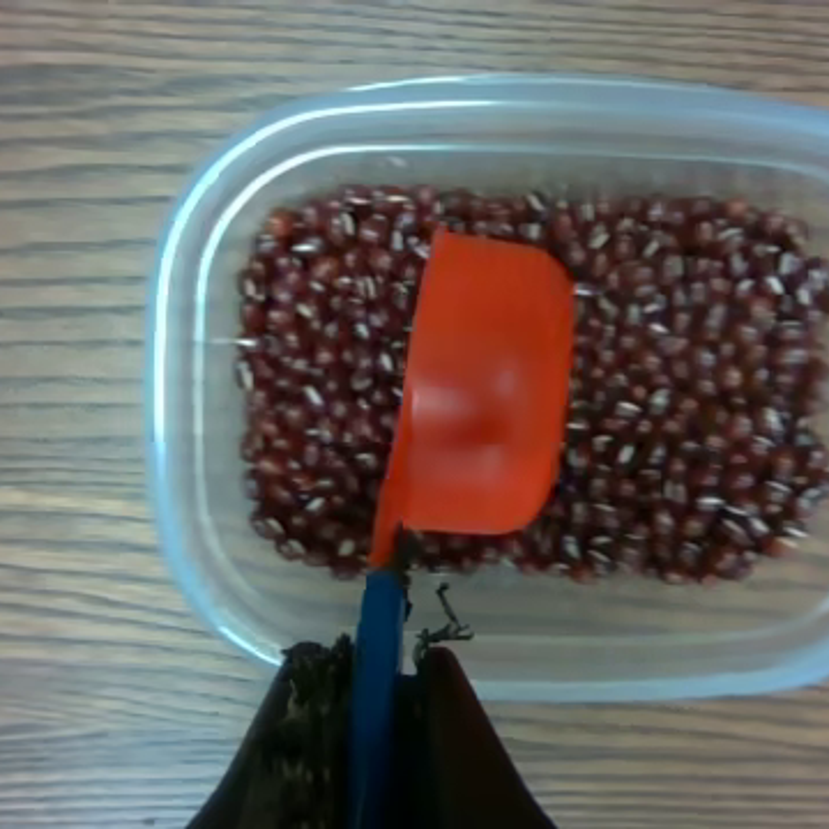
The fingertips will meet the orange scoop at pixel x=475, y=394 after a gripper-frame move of 1.4 cm right, 1.7 cm up and 5.4 cm forward.
